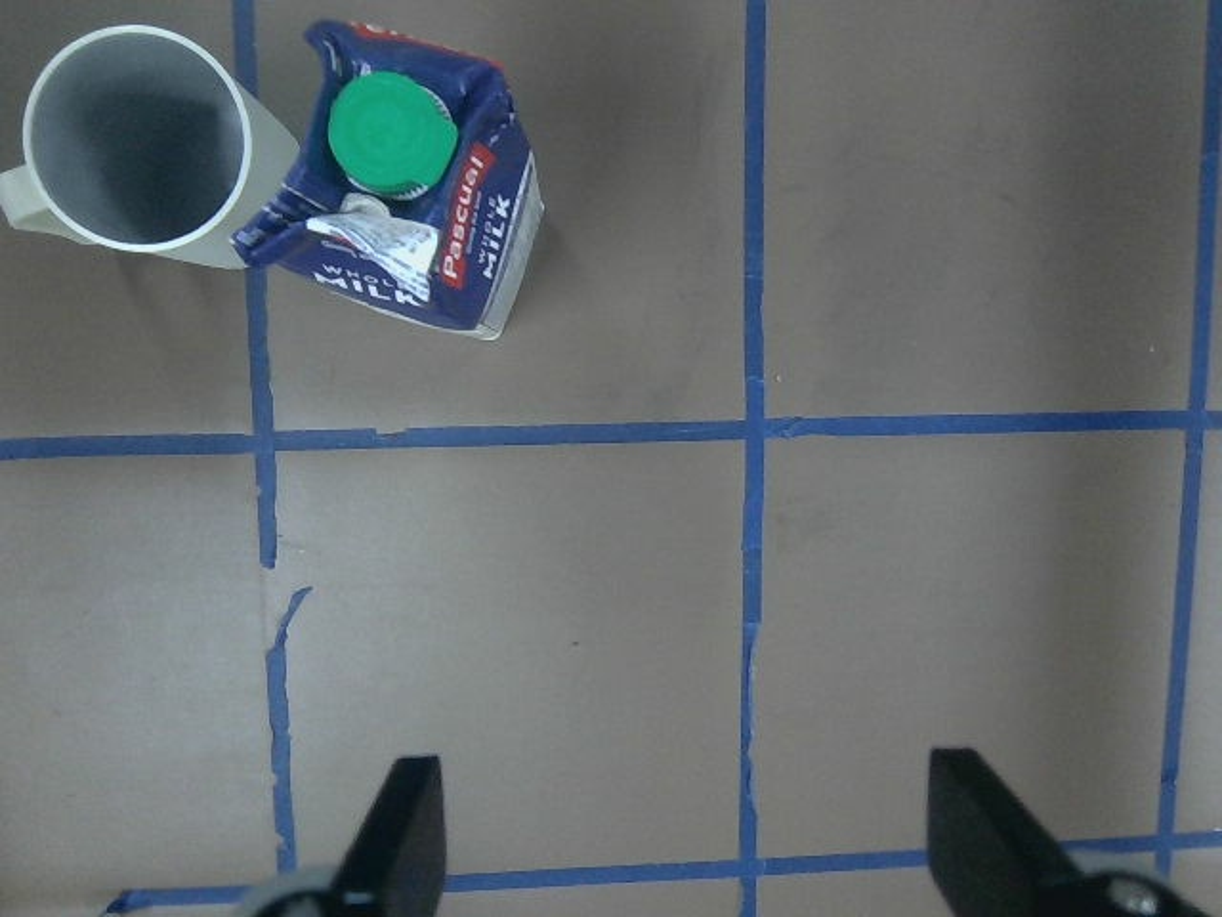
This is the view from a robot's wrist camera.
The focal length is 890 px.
From this vantage point, how far off is the ribbed green plastic cap (centimeters)? A rough figure will do.

24 centimetres

Can you estimate how wide the ribbed green plastic cap actually is (centimeters)? A rough figure will do.

3 centimetres

